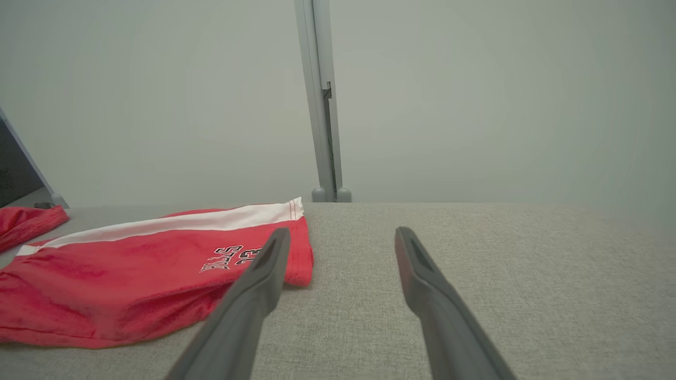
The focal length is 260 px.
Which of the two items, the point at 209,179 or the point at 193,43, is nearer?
the point at 193,43

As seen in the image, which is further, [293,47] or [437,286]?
[293,47]

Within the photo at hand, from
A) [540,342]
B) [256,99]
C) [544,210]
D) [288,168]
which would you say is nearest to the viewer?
[540,342]

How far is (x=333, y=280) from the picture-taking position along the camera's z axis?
9.28 inches

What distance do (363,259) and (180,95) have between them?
667mm

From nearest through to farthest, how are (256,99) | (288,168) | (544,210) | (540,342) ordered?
(540,342), (544,210), (256,99), (288,168)

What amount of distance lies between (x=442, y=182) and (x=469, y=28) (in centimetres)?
32.9

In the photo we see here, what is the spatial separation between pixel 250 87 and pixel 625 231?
27.71 inches

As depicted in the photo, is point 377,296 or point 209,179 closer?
point 377,296

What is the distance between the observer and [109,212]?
0.431 m

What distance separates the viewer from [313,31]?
542mm

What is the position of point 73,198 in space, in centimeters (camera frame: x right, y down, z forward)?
(-93.6, -4.9, 89.0)

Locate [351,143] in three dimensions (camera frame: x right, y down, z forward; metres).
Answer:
(0.035, -0.170, 0.645)

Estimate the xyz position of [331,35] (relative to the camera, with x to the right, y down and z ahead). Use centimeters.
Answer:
(-1.2, -36.7, 53.3)

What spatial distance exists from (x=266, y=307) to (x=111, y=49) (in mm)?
865

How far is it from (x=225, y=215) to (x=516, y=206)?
37.5 centimetres

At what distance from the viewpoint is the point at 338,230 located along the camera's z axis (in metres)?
0.312

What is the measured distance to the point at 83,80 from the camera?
65.8 cm

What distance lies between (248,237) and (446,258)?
208mm

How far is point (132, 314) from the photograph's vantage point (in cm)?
18.2

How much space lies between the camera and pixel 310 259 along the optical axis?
0.242 m

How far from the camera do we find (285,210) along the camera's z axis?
0.324 m

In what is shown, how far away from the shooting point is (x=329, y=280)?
0.236 m
